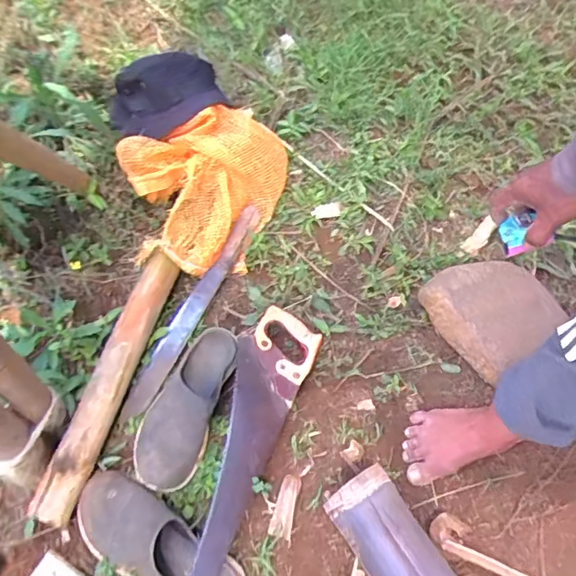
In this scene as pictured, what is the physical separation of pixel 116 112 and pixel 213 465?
0.713 m

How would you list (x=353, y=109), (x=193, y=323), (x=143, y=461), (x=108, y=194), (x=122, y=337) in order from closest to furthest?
(x=143, y=461), (x=122, y=337), (x=193, y=323), (x=108, y=194), (x=353, y=109)

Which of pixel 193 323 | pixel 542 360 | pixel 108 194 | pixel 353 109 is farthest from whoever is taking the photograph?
pixel 353 109

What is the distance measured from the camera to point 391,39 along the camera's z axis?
128.9 centimetres

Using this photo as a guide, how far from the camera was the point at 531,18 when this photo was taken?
1.351 m

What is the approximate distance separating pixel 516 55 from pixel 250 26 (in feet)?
2.208

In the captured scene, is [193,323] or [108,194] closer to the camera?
[193,323]

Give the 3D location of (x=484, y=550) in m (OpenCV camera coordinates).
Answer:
(0.296, 0.395, 0.767)

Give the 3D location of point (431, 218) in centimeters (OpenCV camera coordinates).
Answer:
(29.0, -14.0, 103.0)

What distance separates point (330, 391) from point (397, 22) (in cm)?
98.5

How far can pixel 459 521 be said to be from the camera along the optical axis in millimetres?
757

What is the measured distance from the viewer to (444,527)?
75.8 cm

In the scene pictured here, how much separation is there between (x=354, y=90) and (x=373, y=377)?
2.288 ft

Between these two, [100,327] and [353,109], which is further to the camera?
[353,109]

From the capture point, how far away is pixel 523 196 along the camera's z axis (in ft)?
1.954

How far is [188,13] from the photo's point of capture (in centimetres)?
132.3

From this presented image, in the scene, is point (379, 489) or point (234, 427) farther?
point (234, 427)

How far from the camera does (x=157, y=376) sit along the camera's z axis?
862 mm

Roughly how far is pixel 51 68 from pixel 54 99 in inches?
5.20

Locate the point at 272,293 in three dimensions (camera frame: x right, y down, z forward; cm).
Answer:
(-2.9, 1.0, 95.7)

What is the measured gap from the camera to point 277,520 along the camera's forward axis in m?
0.770

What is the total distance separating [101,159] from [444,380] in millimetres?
791

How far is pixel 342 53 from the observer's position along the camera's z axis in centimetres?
122.5
